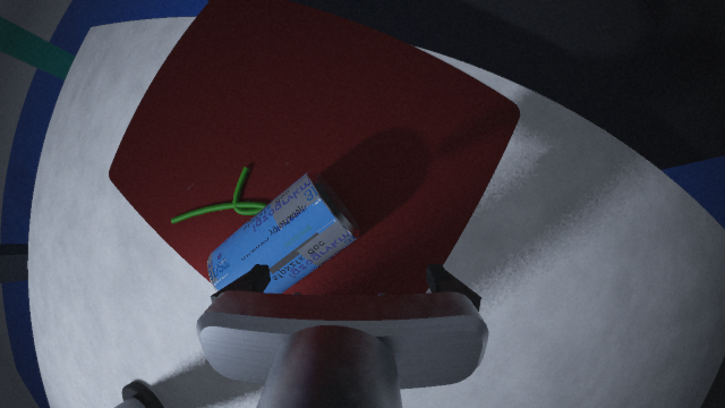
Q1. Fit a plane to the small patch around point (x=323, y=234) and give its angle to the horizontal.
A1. approximately 31 deg

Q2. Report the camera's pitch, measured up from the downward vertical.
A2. approximately 6 deg

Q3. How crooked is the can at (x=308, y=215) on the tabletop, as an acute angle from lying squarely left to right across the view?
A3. approximately 37 deg

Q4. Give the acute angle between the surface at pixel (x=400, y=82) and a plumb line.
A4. approximately 90 deg

